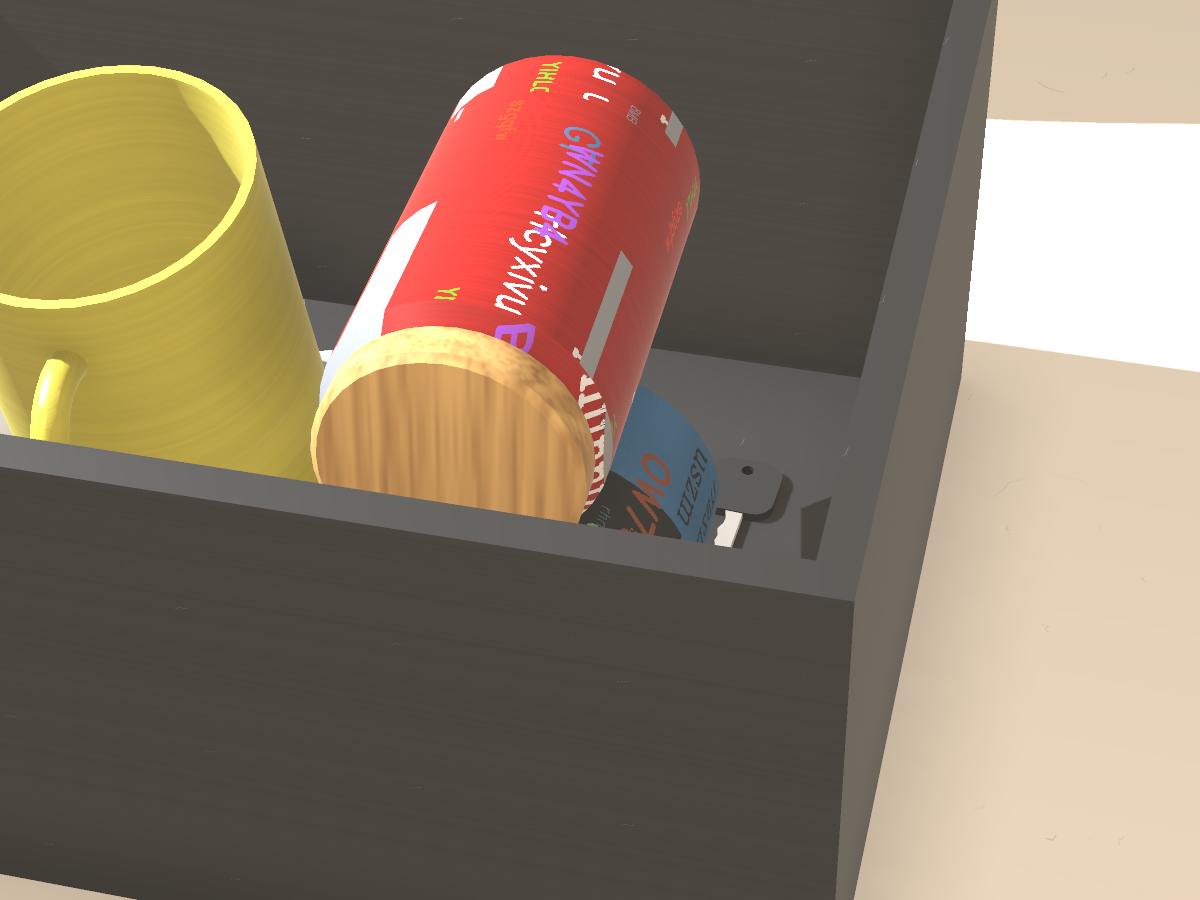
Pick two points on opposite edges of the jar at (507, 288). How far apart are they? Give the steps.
Physical span ≈ 7.5 cm
Opposite edges: (385, 247), (653, 337)
Apparent span = √((653 − 385)² + (337 − 247)²) = 283 px
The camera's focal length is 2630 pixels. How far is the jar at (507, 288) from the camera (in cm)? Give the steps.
Distance = focal length × physical span / apparent span = 2630 × 7.5 / 283 = 69.7 cm
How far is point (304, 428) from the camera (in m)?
0.750
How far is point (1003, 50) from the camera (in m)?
1.010
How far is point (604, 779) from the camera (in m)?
0.649
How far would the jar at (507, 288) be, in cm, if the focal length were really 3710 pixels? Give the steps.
Distance = focal length × physical span / apparent span = 3710 × 7.5 / 283 = 98.3 cm
